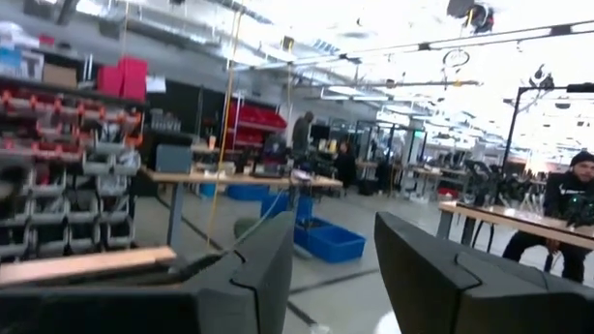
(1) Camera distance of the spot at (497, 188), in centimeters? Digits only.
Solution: 257.0
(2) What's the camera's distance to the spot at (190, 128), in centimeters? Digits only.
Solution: 482.9
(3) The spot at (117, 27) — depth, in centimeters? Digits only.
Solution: 458.0
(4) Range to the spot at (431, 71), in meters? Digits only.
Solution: 5.160
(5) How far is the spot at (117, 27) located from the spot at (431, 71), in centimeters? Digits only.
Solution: 491.7
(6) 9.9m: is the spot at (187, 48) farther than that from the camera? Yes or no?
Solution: no
